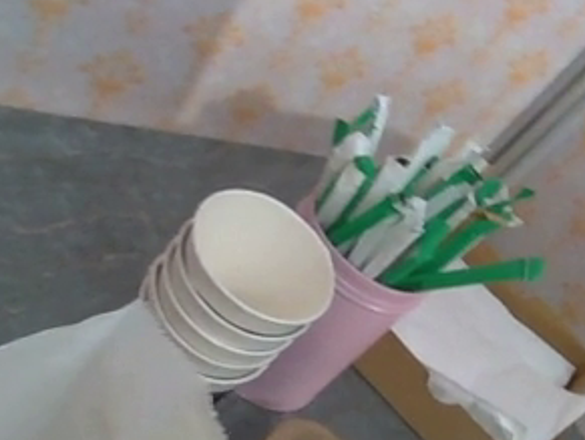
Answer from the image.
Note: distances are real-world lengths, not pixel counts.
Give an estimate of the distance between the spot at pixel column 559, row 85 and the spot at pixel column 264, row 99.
roughly 34.6 cm
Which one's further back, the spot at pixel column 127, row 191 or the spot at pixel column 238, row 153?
the spot at pixel column 238, row 153
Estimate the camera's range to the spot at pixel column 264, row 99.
roughly 78.1 cm
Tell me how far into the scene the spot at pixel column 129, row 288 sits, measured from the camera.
roughly 59.6 cm
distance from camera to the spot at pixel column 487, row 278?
roughly 47.2 cm
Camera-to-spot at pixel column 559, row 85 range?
roughly 90.2 cm
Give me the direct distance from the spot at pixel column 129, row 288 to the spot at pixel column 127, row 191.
roughly 10.2 cm
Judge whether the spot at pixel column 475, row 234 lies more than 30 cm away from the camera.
yep
